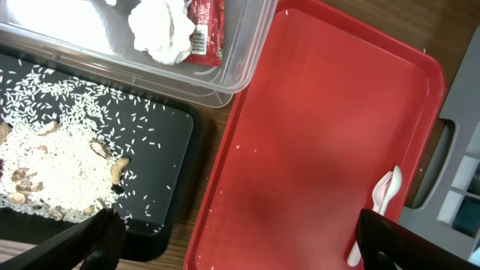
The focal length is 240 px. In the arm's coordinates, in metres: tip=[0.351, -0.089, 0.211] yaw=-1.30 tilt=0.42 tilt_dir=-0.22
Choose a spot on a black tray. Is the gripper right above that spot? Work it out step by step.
Black tray: at (162, 167)
Going straight down, the gripper lands at: (203, 147)
Offset right in the image ≈ -0.050 m
Offset up in the image ≈ -0.024 m
Image right, in the arm's axes = (cos(yaw), sin(yaw)) = (cos(-1.30), sin(-1.30)) = (0.267, -0.964)
Image up, in the arm's axes = (-sin(yaw), cos(yaw)) = (0.964, 0.267)
Move = offset right * image right + offset up * image up = -0.050 * (0.267, -0.964) + (-0.024) * (0.964, 0.267) = (-0.036, 0.042) m
Goal = tip + move = (0.351, -0.089) + (-0.036, 0.042) = (0.315, -0.047) m
Length of the move = sqrt((-0.036)^2 + 0.042^2) = 0.055 m
Lined up (within 0.02 m)? 0.055 >= 0.02, so no
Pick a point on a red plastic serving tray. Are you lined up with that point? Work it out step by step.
Red plastic serving tray: at (337, 107)
Going straight down, the gripper lands at: (203, 147)
Offset right in the image ≈ 0.189 m
Offset up in the image ≈ 0.052 m
Image right, in the arm's axes = (cos(yaw), sin(yaw)) = (cos(-1.30), sin(-1.30)) = (0.267, -0.964)
Image up, in the arm's axes = (-sin(yaw), cos(yaw)) = (0.964, 0.267)
Move = offset right * image right + offset up * image up = 0.189 * (0.267, -0.964) + 0.052 * (0.964, 0.267) = (0.101, -0.168) m
Goal = tip + move = (0.351, -0.089) + (0.101, -0.168) = (0.452, -0.257) m
Length of the move = sqrt(0.101^2 + (-0.168)^2) = 0.196 m
Lined up (within 0.02 m)? 0.196 >= 0.02, so no
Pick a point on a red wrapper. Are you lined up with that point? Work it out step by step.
Red wrapper: at (205, 12)
Going straight down, the gripper lands at: (203, 147)
Offset right in the image ≈ 0.002 m
Offset up in the image ≈ 0.157 m
Image right, in the arm's axes = (cos(yaw), sin(yaw)) = (cos(-1.30), sin(-1.30)) = (0.267, -0.964)
Image up, in the arm's axes = (-sin(yaw), cos(yaw)) = (0.964, 0.267)
Move = offset right * image right + offset up * image up = 0.002 * (0.267, -0.964) + 0.157 * (0.964, 0.267) = (0.152, 0.040) m
Goal = tip + move = (0.351, -0.089) + (0.152, 0.040) = (0.503, -0.049) m
Length of the move = sqrt(0.152^2 + 0.040^2) = 0.157 m
Lined up (within 0.02 m)? 0.157 >= 0.02, so no
